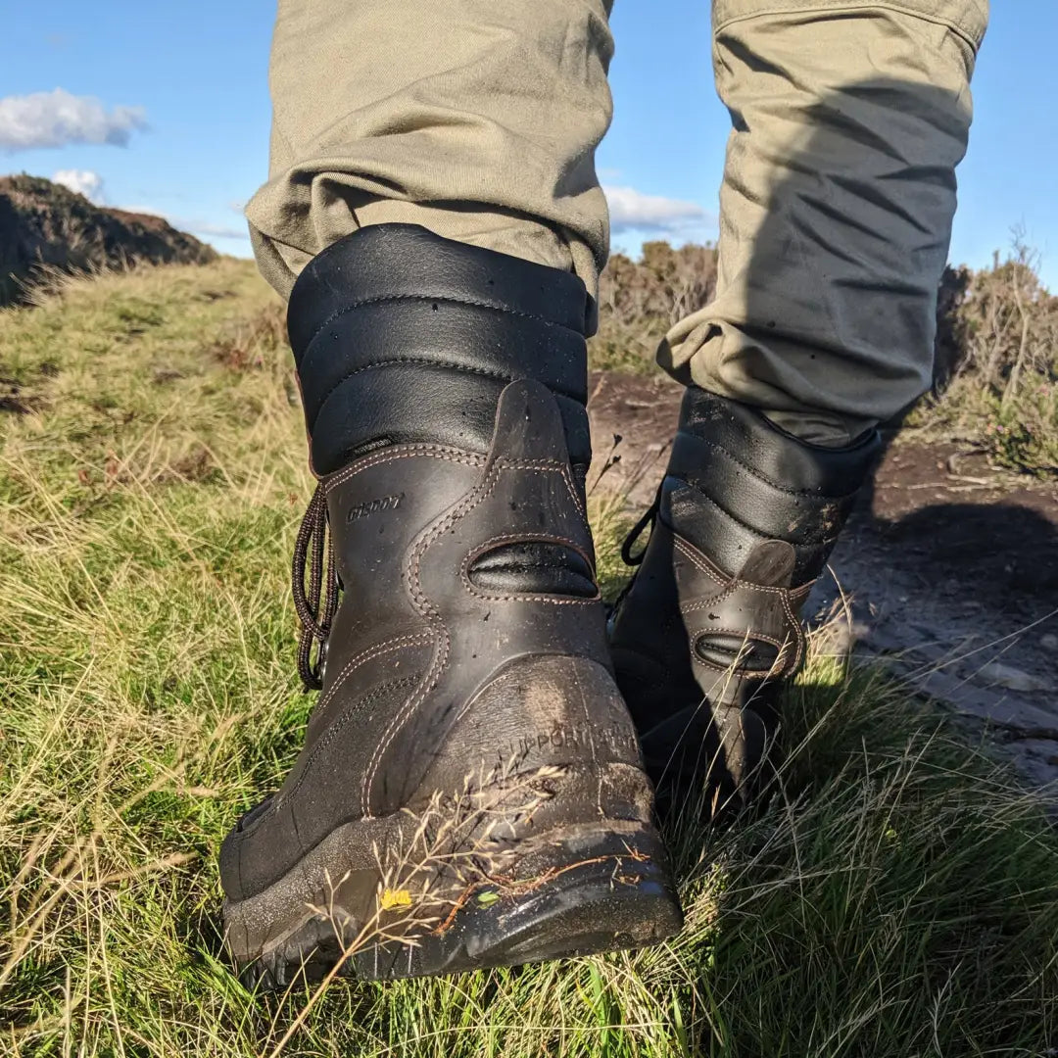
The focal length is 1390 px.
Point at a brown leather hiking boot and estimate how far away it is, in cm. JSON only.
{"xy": [448, 638], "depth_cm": 44.8}
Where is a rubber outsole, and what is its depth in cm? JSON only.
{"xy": [465, 913], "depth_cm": 41.1}
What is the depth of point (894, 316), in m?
0.576
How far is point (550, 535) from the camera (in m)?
0.458
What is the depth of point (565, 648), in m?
0.452
